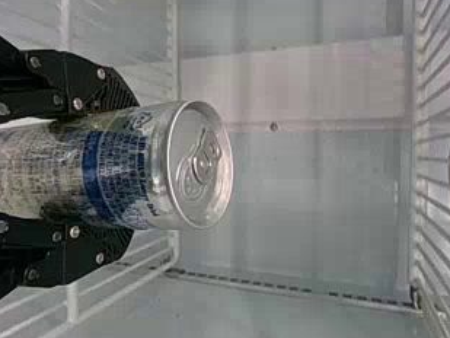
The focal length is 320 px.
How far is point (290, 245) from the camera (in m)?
0.387
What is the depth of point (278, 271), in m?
0.393
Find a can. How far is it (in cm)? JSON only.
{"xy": [127, 168], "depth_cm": 11.5}
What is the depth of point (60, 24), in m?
0.245
